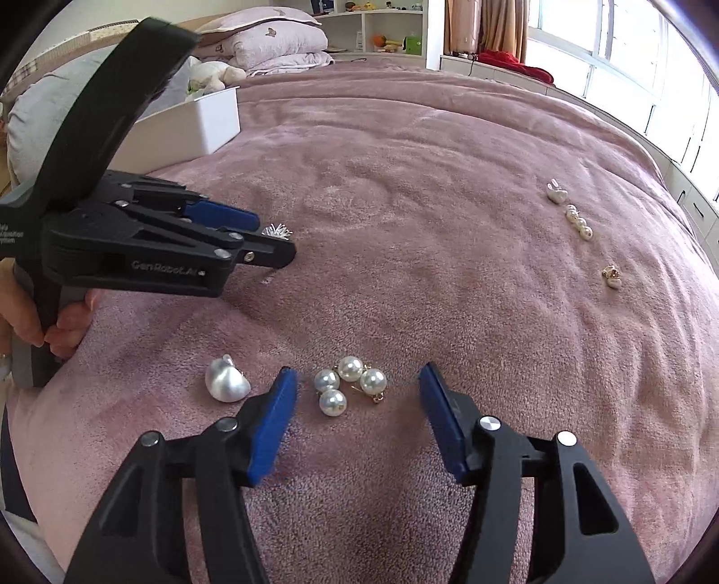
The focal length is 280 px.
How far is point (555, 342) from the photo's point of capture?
119mm

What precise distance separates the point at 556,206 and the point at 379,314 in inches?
8.26

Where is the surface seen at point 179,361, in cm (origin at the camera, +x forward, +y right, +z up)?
(11.9, -9.4, -3.3)

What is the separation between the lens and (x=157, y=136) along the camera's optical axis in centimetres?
28.6

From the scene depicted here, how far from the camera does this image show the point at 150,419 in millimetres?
94

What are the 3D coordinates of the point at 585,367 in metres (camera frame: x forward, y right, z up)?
(0.108, 0.122, -0.037)

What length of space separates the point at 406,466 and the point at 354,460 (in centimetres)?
2.1

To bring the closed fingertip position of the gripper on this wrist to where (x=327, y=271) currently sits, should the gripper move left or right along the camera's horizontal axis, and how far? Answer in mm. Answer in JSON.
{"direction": "left", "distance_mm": 19}

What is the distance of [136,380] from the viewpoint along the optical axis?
0.106m

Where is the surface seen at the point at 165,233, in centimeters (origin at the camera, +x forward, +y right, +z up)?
(8.7, -7.7, 2.6)

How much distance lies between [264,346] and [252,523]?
0.084 meters

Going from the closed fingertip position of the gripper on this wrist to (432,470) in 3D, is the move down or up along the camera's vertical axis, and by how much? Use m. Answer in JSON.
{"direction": "down", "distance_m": 0.031}

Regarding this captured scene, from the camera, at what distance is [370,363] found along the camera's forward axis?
0.402 feet

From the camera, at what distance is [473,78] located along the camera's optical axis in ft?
1.630

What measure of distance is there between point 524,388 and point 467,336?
3.9 centimetres

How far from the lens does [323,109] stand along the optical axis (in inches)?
15.78

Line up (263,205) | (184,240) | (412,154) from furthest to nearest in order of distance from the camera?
(412,154)
(263,205)
(184,240)

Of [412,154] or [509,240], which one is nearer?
[509,240]

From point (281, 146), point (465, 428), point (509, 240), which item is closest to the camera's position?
point (465, 428)

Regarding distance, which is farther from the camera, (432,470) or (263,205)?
(263,205)

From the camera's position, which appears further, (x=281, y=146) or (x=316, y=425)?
(x=281, y=146)

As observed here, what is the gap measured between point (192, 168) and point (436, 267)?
1.077 ft

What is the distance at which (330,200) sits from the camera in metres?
0.201

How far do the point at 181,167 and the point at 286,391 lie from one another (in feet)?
1.225

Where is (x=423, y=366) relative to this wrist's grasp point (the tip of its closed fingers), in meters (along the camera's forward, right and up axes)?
(-0.018, 0.026, 0.008)

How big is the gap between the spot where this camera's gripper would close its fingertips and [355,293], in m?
0.043

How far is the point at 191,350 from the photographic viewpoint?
12.5 centimetres
